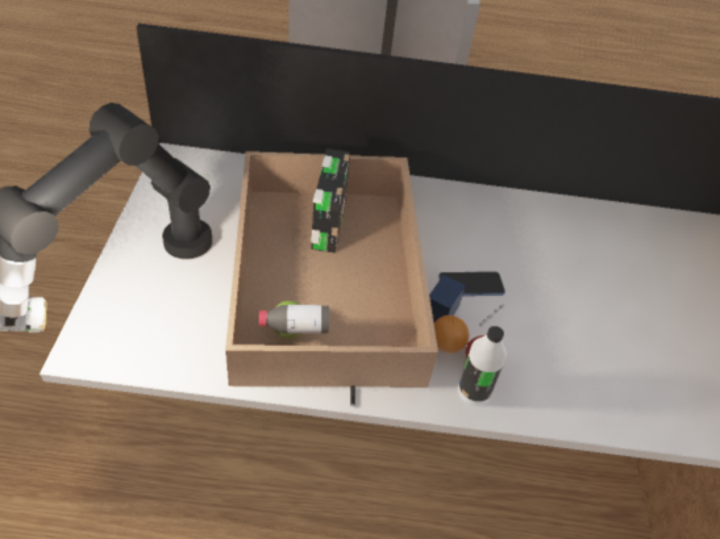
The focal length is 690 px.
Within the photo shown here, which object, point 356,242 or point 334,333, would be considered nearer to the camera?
point 334,333

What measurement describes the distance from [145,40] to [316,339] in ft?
2.764

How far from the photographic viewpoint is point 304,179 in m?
1.743

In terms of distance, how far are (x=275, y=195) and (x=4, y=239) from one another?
2.327 feet

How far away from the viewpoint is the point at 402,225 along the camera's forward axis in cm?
170.2

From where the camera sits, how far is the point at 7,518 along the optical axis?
193.4cm

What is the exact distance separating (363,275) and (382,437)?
80.6 cm

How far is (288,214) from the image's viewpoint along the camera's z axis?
1.715m

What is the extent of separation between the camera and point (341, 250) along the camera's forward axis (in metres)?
1.646

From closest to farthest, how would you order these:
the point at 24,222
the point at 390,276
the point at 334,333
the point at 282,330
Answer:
the point at 24,222 → the point at 282,330 → the point at 334,333 → the point at 390,276

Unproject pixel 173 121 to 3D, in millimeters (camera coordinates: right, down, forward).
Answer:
(-494, -391, 1818)

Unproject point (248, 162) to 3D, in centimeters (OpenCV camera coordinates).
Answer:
(-27.0, -25.8, 165.7)

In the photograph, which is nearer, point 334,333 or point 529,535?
point 334,333

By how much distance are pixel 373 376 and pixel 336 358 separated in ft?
0.320

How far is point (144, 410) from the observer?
2199 millimetres

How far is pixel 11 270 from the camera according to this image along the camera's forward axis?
4.025 ft

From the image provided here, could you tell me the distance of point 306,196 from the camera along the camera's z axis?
1.768m
